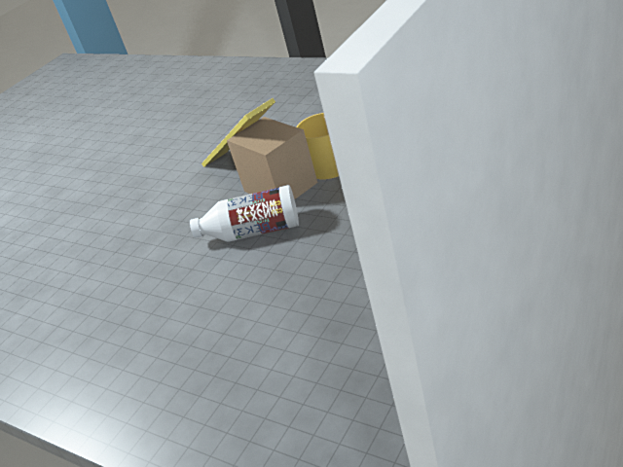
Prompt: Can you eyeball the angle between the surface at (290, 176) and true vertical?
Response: 0°.

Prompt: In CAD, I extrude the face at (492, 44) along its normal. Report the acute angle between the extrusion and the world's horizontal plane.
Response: 0°.

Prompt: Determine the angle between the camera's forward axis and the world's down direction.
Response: 54°.

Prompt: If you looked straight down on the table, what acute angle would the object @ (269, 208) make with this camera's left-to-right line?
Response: 4°.

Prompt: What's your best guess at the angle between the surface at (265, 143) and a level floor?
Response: 0°.

